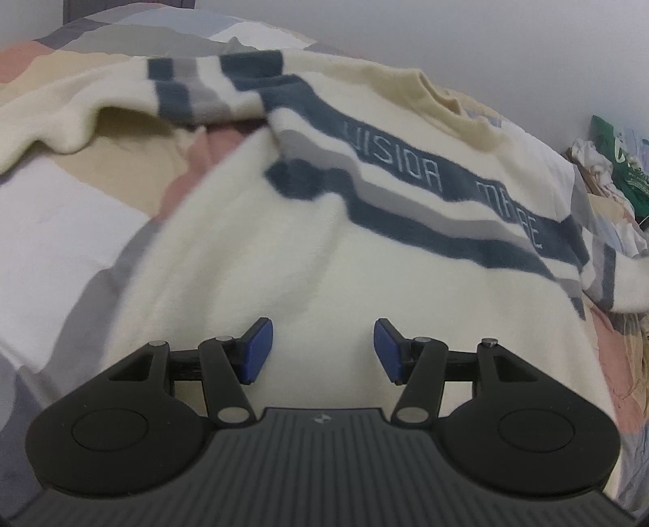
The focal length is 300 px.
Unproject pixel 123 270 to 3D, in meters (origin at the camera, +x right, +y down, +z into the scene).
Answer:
(-0.130, 0.008, 0.162)

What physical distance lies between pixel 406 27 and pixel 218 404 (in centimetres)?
108.1

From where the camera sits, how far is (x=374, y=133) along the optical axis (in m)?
0.331

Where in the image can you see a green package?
[620,161]

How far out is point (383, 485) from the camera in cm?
4.1

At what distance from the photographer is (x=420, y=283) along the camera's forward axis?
21.4 centimetres

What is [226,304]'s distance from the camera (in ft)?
0.533

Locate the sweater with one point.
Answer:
(324, 251)

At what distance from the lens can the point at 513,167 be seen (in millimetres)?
406

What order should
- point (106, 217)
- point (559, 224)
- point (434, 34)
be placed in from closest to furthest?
point (106, 217)
point (559, 224)
point (434, 34)

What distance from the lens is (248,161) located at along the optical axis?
0.231 m

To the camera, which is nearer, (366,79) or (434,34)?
(366,79)

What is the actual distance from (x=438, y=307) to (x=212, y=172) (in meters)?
0.194

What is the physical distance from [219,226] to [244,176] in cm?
5.4

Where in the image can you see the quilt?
(60, 219)

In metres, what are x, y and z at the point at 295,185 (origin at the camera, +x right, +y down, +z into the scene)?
(-0.024, -0.058, 0.233)

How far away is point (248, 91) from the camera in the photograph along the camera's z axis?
265mm

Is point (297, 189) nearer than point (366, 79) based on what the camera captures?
Yes

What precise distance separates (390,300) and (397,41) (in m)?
0.975

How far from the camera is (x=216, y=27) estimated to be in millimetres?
495
